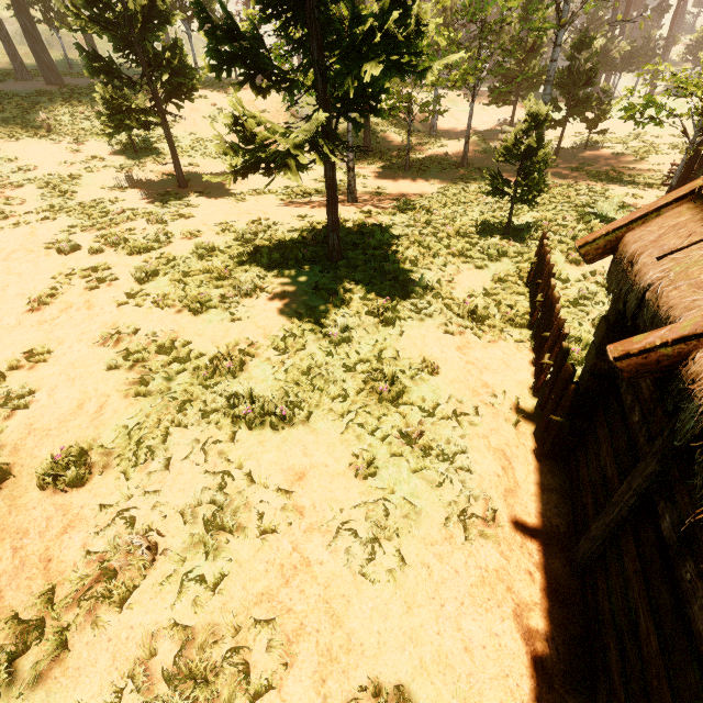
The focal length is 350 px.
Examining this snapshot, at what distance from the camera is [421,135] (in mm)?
29094

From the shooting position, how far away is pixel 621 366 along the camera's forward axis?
252 centimetres

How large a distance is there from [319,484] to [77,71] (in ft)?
120

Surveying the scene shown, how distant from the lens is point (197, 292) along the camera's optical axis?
7.91 m

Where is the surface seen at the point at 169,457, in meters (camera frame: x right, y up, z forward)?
(-2.59, -1.51, 5.02)

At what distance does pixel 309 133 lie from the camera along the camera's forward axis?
604cm

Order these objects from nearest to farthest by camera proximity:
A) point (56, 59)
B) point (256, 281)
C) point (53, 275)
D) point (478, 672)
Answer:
point (478, 672) < point (256, 281) < point (53, 275) < point (56, 59)

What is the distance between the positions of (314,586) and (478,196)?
1691 cm

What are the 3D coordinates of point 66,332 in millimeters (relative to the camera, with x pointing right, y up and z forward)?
(-6082, 410, 7500)

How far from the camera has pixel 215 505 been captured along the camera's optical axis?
4.53 metres

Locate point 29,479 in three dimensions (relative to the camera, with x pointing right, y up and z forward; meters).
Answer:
(-4.50, -1.78, 4.90)

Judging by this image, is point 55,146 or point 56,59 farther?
point 56,59

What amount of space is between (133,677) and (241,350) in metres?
4.55

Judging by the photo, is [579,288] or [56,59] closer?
[579,288]

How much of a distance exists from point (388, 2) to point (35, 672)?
8.95 m

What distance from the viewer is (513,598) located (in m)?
3.96

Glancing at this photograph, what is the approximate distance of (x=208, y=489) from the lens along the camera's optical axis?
15.3 ft

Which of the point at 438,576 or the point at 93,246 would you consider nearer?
the point at 438,576

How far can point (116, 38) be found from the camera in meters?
12.6

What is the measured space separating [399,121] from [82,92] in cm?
2320

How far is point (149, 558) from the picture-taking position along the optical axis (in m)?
3.98

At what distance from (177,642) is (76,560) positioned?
162 cm

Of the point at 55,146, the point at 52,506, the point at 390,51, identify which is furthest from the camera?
the point at 55,146
